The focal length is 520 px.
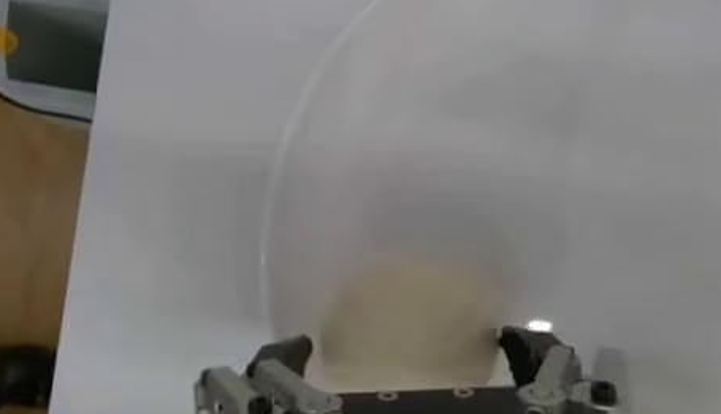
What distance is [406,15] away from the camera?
0.782ft

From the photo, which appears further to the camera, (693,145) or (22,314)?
(22,314)

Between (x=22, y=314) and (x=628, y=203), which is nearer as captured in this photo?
(x=628, y=203)

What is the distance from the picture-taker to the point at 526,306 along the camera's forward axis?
0.800ft

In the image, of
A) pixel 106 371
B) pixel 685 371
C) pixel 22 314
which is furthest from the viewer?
pixel 22 314

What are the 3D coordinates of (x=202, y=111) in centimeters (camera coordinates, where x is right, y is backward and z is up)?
(-7.7, -26.0, 4.6)

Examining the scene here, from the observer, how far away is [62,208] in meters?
1.041

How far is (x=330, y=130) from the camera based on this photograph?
0.804 feet

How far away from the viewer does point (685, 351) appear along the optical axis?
0.237 m

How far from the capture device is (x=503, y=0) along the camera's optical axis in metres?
0.236

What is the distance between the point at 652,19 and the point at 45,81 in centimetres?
83.0

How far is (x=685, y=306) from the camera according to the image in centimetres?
23.7

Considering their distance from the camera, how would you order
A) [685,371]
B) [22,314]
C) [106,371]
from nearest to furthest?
[685,371], [106,371], [22,314]

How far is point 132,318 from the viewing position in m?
0.261

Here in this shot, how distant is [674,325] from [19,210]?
1154mm

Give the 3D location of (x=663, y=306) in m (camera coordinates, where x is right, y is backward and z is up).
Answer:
(0.143, -0.238, -0.047)

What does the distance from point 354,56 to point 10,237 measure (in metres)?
1.069

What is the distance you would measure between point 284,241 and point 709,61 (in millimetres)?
213

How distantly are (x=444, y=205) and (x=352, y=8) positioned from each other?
105 mm

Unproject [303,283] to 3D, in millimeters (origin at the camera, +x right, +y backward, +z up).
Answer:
(-27, -250, -36)

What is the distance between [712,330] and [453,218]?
0.132 metres

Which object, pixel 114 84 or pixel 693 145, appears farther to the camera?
pixel 114 84

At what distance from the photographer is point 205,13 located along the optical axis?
0.859ft
